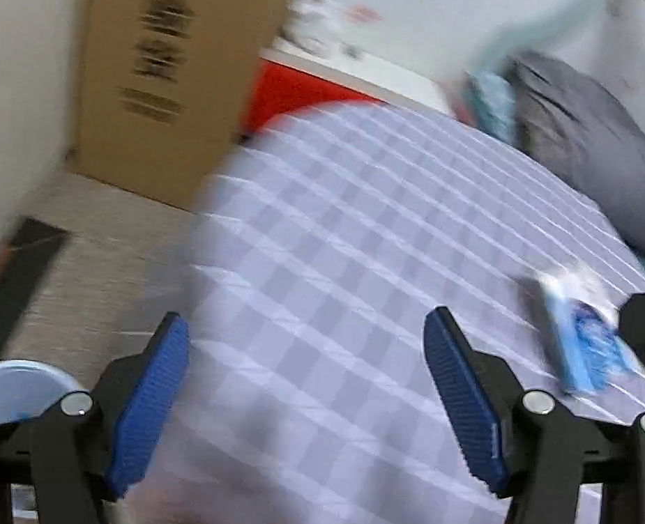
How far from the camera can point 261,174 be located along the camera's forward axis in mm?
307

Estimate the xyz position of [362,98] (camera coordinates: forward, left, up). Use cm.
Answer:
(132.7, -13.6, 53.0)

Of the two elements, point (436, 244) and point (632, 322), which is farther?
point (436, 244)

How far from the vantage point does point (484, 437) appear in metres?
0.08

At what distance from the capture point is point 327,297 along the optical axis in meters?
0.26

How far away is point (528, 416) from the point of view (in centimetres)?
7.4

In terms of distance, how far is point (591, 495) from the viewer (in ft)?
0.73

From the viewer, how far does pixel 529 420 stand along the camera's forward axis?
0.241 ft

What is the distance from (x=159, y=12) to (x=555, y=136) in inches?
44.13

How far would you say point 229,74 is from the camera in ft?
2.95

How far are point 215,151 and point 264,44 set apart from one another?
0.32 meters

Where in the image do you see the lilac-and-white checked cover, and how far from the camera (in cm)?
(372,244), 30.4 cm

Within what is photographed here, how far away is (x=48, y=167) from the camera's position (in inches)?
38.10

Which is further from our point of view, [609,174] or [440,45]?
[440,45]

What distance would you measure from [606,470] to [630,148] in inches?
57.29

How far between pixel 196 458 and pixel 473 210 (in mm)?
318

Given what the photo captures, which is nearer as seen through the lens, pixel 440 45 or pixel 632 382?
pixel 632 382

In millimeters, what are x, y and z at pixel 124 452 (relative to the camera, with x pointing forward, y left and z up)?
(70, 37, -38)
